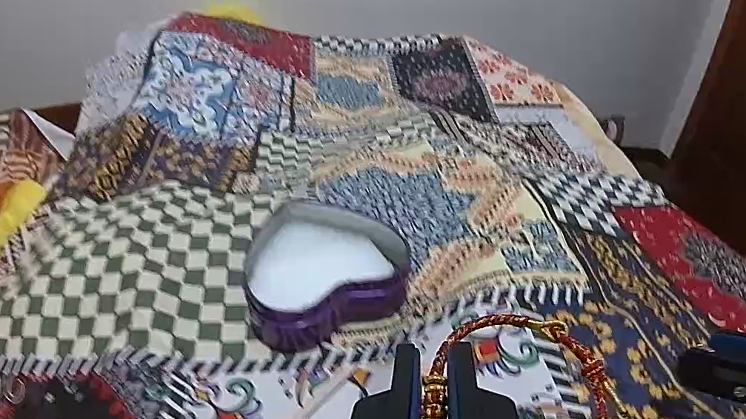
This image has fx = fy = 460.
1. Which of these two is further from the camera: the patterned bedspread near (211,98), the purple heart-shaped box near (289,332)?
The patterned bedspread
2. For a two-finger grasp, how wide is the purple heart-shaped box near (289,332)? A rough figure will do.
About 10 cm
